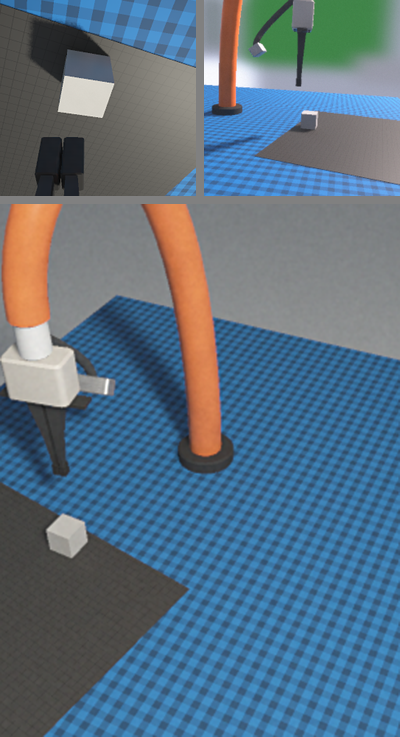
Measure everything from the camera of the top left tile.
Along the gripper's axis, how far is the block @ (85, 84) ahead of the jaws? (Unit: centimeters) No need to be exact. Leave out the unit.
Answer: 7
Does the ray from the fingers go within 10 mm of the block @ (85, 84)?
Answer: no
